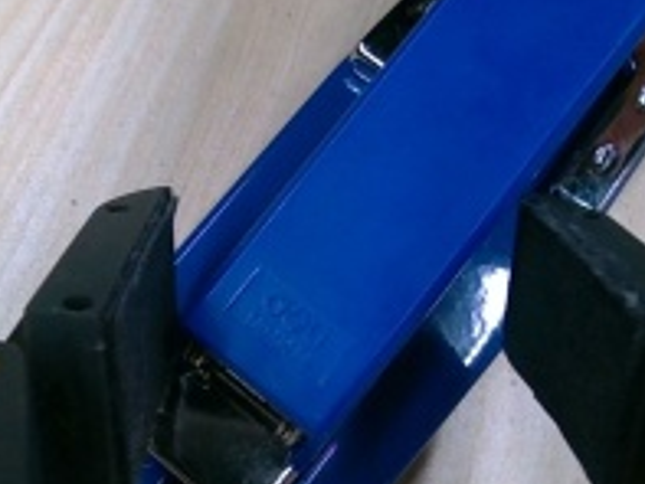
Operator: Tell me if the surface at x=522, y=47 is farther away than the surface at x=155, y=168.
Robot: Nope.
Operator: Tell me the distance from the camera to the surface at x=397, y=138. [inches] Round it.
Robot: About 3 in.
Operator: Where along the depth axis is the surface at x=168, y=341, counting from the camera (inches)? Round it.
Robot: About 4 in.
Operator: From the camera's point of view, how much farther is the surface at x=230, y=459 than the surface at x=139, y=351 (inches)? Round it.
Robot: About 1 in.
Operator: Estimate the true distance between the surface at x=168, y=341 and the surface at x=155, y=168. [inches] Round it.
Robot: About 2 in.
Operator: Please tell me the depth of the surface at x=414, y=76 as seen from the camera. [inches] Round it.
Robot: About 4 in.
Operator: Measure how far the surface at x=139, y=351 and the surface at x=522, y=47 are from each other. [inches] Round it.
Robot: About 2 in.
